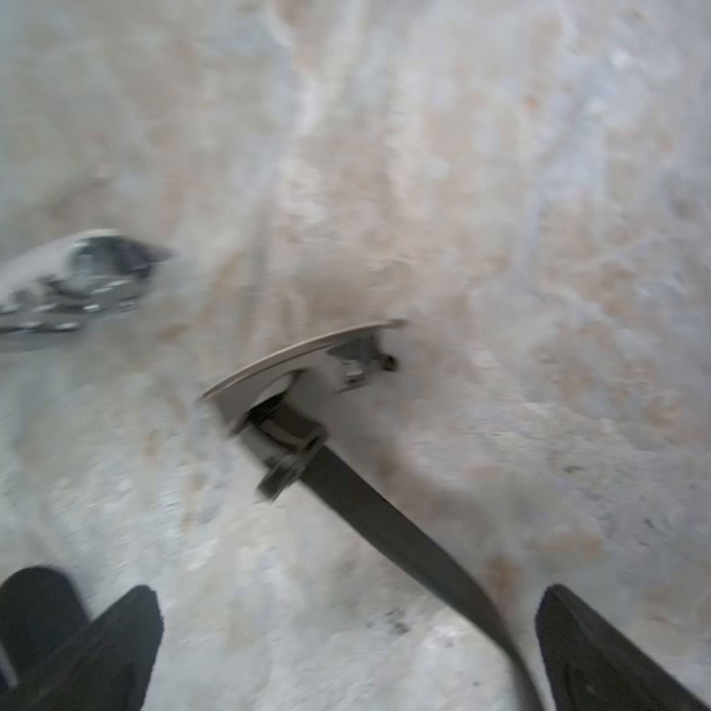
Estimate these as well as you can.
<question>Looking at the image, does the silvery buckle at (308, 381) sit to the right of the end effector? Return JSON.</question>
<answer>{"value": false}</answer>
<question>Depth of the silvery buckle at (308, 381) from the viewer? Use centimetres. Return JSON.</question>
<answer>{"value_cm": 15.1}</answer>
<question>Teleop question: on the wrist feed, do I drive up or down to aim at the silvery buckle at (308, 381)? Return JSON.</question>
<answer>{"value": "up"}</answer>
